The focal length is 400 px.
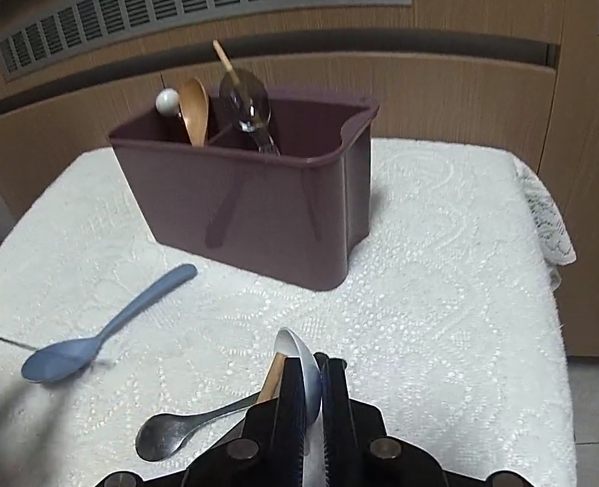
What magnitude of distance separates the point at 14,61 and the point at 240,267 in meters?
0.507

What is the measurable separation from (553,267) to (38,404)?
54.0 centimetres

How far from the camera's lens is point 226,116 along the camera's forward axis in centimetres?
28.5

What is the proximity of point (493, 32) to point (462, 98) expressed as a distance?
8.0cm

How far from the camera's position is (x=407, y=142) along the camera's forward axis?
0.402 metres

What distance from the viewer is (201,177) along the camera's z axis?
0.797 feet

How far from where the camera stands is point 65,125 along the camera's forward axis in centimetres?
50.8

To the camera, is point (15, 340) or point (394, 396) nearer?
point (394, 396)

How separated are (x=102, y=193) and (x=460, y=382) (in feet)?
1.318

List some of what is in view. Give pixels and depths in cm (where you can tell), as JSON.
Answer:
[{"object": "blue spoon", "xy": [101, 338], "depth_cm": 26.3}, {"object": "wooden stick", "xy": [273, 377]}, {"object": "metal spoon", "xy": [179, 425], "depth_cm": 20.3}]

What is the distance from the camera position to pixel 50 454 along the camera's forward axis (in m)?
0.195

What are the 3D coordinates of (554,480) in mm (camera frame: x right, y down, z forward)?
(134, 123, 150)

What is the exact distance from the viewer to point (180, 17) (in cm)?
37.2

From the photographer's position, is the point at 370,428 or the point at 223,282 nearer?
the point at 370,428

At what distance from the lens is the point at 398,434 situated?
18.9 centimetres

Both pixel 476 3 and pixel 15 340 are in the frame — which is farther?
pixel 476 3

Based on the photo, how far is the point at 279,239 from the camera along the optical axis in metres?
0.251

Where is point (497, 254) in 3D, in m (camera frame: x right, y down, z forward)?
(0.148, 0.007, 0.272)
